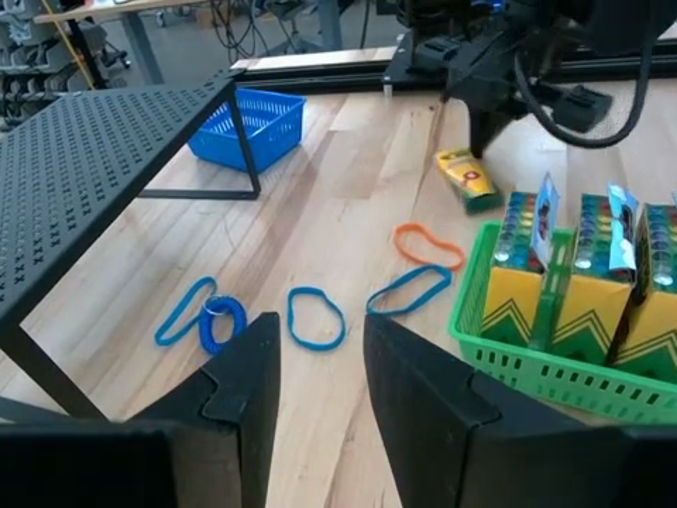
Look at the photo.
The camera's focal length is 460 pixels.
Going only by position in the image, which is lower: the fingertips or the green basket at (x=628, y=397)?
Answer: the green basket at (x=628, y=397)
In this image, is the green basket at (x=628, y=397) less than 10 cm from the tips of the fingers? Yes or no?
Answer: no
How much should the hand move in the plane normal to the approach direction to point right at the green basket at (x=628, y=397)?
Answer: right by 17.2 cm, down by 9.5 cm
